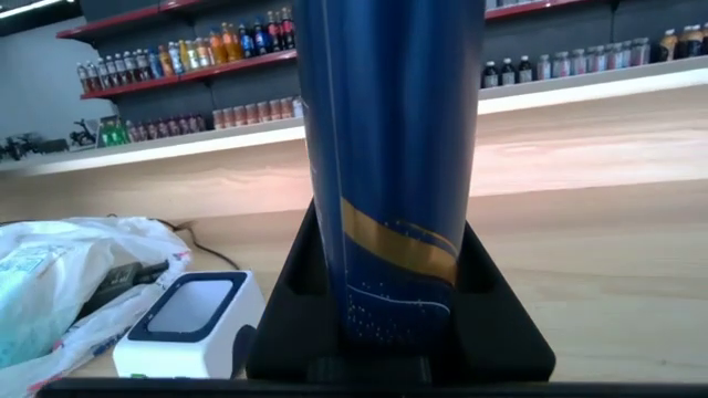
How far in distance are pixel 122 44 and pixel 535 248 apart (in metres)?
2.688

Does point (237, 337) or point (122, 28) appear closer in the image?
point (237, 337)

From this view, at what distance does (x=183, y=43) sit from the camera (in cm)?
205.8

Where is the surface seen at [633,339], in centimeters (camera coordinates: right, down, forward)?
(23.6, 11.9, 30.4)

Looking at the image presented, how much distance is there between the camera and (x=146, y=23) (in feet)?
7.085

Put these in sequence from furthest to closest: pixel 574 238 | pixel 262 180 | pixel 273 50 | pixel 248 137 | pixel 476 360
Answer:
pixel 273 50, pixel 262 180, pixel 248 137, pixel 574 238, pixel 476 360

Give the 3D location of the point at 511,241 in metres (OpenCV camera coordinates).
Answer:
(0.209, 0.056, 0.479)

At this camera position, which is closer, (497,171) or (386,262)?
(386,262)

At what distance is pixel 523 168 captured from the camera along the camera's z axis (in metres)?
0.570

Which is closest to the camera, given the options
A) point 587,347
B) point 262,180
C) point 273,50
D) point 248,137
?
point 587,347

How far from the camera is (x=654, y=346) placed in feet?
0.968

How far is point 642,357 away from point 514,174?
33.5cm

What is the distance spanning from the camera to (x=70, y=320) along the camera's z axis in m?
0.430

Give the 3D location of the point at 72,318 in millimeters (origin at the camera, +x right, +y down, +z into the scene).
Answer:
(-342, 145, 433)

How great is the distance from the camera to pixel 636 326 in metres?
0.317

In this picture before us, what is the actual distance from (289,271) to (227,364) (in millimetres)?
278

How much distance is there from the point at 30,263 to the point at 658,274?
68.6 cm

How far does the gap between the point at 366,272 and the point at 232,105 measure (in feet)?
8.206

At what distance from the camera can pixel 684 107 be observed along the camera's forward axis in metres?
0.488

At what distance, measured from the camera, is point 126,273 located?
49.2cm

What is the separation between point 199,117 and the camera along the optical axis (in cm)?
238.7

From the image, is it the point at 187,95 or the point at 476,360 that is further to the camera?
the point at 187,95

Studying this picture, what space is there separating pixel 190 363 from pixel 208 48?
2.172 meters
